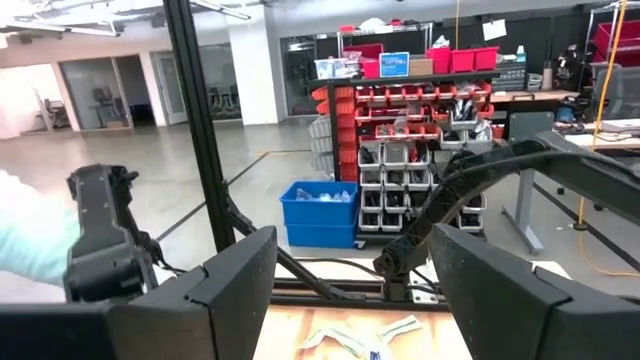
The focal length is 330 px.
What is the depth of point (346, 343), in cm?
60.3
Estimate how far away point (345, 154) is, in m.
2.60
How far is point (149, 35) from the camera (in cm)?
518.5
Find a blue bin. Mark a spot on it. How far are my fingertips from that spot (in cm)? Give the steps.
Where the fingertips would meet: pixel (352, 237), depth ≈ 10.9 cm
Blue bin: pixel (314, 213), depth ≈ 236.7 cm
Forward = object depth − fingertip depth = 236.7 − 10.9 = 225.8 cm
Right of the fingertips ≈ -5.9 cm
Down from the fingertips ≈ 21.1 cm
Total distance = √(forward² + right² + down²) = √(225.8² + (-5.9)² + 21.1²) = 226.9 cm
